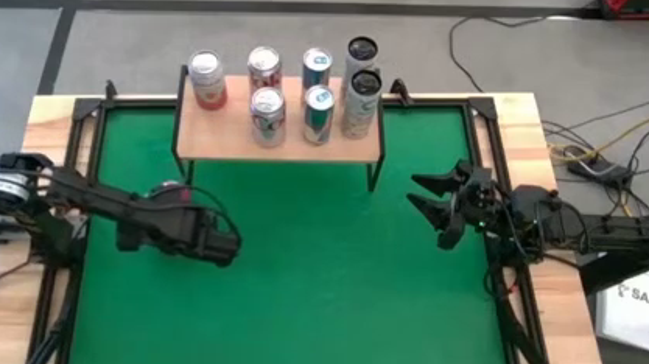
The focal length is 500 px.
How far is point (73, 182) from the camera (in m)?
0.68
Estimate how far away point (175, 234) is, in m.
0.74
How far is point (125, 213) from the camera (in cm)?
71.3
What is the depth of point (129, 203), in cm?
72.2
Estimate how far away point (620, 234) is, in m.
0.84
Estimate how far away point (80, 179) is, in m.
0.69
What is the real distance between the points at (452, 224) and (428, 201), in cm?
6.9
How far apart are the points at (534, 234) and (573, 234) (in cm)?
5.9
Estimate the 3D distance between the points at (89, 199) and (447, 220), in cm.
57.1
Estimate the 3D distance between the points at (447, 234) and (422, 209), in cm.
7.3
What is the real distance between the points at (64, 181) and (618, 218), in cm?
90.0
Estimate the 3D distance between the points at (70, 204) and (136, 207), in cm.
9.1
